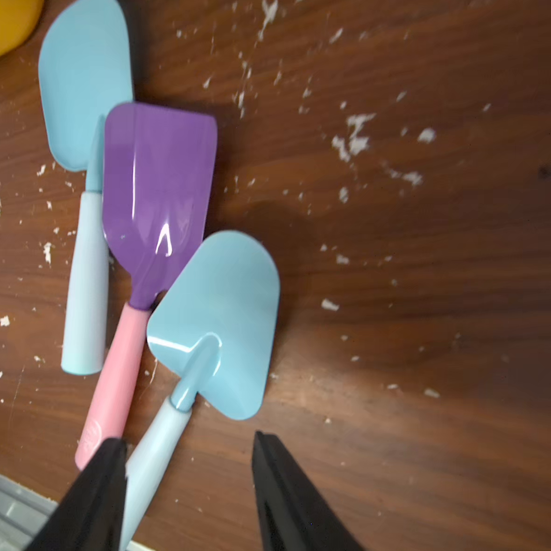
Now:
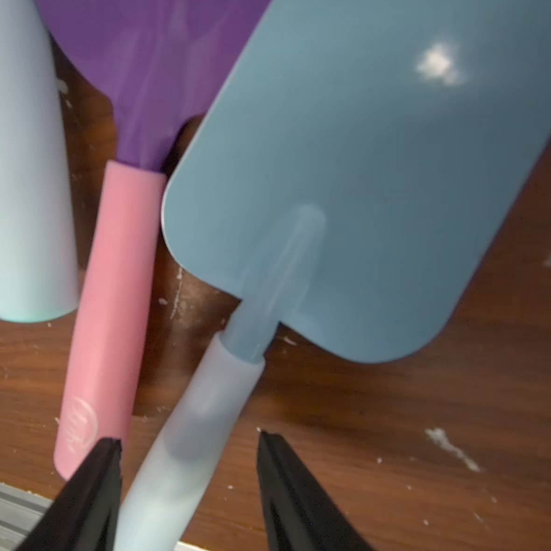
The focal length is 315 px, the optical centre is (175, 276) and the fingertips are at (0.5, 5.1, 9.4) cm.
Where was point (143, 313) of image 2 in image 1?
[134, 379]
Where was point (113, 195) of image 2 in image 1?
[126, 318]
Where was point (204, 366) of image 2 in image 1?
[161, 412]
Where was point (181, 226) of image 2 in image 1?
[156, 336]
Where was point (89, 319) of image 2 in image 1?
[106, 377]
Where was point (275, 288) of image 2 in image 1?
[196, 374]
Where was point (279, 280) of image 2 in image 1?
[196, 370]
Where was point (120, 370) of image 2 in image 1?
[117, 407]
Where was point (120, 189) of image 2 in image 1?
[130, 316]
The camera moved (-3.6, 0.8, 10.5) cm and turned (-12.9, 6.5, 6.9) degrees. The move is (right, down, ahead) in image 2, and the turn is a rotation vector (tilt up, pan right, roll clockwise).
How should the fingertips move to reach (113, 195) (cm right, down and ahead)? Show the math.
Match in image 1: (126, 318)
Lens distortion: small, but non-square pixels can throw off triangulation
Depth by eye ≈ 9.3 cm
Right of the camera ≈ -1.8 cm
Down from the camera ≈ -2.2 cm
From the fingertips = (right, down, depth) - fingertips = (-1.8, -2.2, 9.3) - (0.5, 5.1, 9.4) = (-2.3, -7.3, -0.1) cm
Between the fingers? no
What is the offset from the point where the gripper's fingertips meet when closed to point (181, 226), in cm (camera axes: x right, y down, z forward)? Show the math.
Match in image 1: (156, 336)
Lens distortion: small
Without the rotation = (156, 336) rotated by (12.9, -6.5, -6.9) degrees = (123, 269)
Parallax in x = 123 - 181 = -58 px
Pixels from centre = 123 - 175 = -52 px
Depth = (focal length * move right - pixels from centre * move ahead) / parallax = (315 * (-3.6) - (-52) * 10.5) / (-58) = (-1134 - (-546)) / (-58) = -588 / (-58) = 10.1 cm
Right of the camera = (x - centre x) * depth / focal length = (181 - 175) * 10.1 / 315 = 0.2 cm
Down from the camera = (y - centre y) * depth / focal length = (226 - 276) * 10.1 / 315 = -1.6 cm
From the fingertips = (right, down, depth) - fingertips = (0.2, -1.6, 10.1) - (0.5, 5.1, 9.4) = (-0.3, -6.7, 0.7) cm
Between the fingers? no
